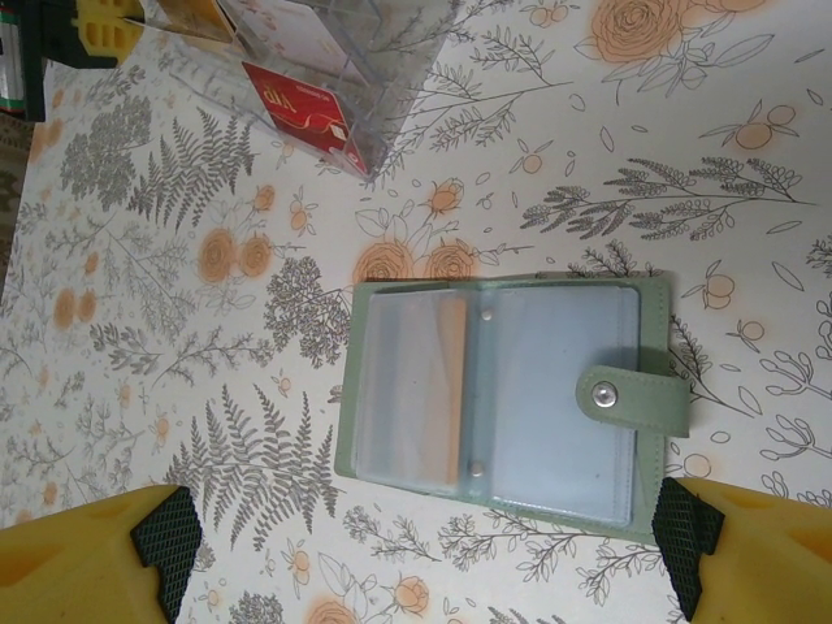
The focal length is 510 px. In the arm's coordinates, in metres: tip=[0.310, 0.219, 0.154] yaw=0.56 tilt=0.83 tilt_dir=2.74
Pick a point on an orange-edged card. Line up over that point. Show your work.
Orange-edged card: pixel (449, 377)
Spot straight below the gripper: (596, 455)
Error right in the image ≈ -0.061 m
Error up in the image ≈ 0.035 m
Image right, in the arm's axes = (cos(yaw), sin(yaw)) = (cos(0.56), sin(0.56)) = (0.847, 0.531)
Image up, in the arm's axes = (-sin(yaw), cos(yaw)) = (-0.531, 0.847)
Move = error right * image right + error up * image up = -0.061 * (0.847, 0.531) + 0.035 * (-0.531, 0.847) = (-0.070, -0.003) m
Target = tip + move = (0.310, 0.219) + (-0.070, -0.003) = (0.240, 0.216) m
Length of the move = sqrt((-0.070)^2 + (-0.003)^2) = 0.070 m
Lined up before the move (within 0.02 m)? 0.070 >= 0.02, so no
